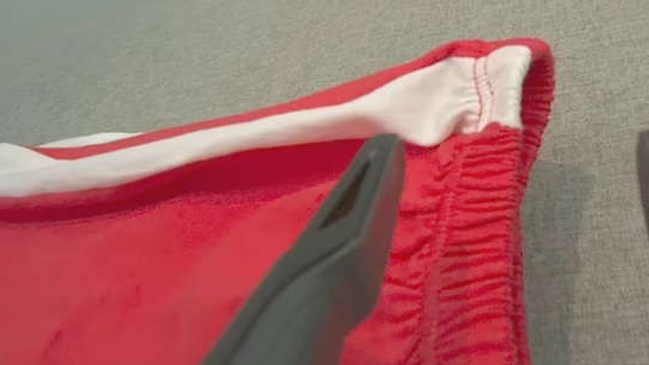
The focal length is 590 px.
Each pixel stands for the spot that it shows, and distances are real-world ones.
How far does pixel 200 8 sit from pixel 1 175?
0.569 feet

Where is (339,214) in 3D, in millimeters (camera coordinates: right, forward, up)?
(3, 92, -5)

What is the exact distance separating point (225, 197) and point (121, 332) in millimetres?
50

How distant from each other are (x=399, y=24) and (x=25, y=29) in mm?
798

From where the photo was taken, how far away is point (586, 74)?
0.20 meters

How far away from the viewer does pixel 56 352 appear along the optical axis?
222mm

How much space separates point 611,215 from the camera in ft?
0.53

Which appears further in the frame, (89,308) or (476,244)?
(89,308)

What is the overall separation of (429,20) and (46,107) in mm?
231

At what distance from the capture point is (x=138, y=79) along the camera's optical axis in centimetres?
35.9

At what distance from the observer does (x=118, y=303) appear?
0.722 ft

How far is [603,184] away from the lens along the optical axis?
0.17m

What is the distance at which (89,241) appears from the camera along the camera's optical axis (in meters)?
0.25

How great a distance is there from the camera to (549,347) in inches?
5.82

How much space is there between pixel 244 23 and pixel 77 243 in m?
0.16

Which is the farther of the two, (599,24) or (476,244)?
(599,24)

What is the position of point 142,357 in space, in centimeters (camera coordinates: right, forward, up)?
(-5.0, 19.8, -4.9)

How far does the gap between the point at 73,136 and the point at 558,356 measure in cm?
27.6

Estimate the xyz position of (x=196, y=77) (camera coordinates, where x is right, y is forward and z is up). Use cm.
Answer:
(-6.4, 32.9, 5.5)

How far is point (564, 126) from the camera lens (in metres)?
0.19
